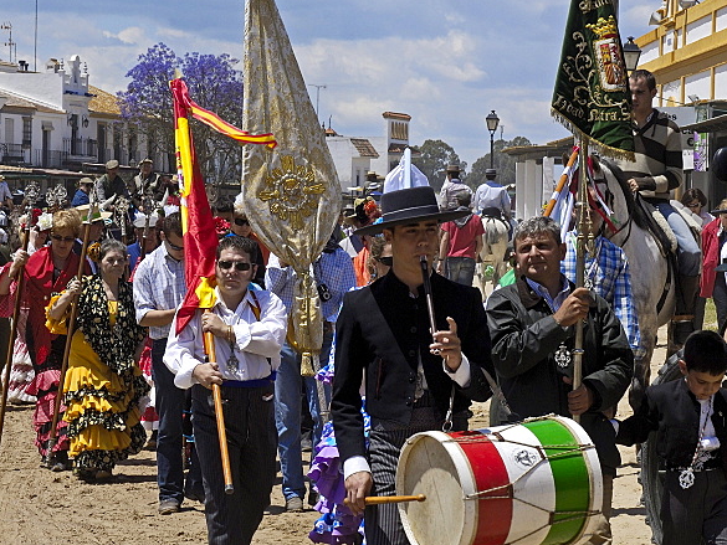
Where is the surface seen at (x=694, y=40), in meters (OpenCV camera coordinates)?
(7.77, -5.46, 37.66)

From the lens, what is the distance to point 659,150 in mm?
10763

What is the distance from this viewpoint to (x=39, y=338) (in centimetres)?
1281

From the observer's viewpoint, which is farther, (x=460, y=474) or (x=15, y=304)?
(x=15, y=304)

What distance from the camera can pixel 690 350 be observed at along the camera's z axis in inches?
277

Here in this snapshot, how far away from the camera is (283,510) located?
1115 cm

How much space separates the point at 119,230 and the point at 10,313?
2.24 metres

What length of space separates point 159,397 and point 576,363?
4.56 meters

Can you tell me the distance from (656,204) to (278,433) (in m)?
3.08

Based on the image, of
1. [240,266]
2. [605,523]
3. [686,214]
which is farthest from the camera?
[686,214]

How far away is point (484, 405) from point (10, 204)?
14.9 m

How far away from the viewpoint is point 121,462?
13.0m

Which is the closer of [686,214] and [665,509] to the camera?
[665,509]

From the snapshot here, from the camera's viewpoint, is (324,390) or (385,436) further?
(324,390)

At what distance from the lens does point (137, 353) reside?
40.5 ft

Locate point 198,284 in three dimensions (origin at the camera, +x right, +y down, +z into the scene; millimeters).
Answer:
(-952, 71, 9065)

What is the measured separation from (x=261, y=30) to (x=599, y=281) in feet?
8.66

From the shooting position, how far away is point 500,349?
689cm

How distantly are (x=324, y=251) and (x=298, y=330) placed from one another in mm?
1841

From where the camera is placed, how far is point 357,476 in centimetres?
583

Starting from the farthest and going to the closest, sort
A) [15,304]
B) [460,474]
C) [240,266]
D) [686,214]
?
[15,304] → [686,214] → [240,266] → [460,474]

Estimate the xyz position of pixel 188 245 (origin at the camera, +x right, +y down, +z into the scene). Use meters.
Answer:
(-1.03, -0.16, 9.26)

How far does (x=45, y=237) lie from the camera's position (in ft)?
45.1
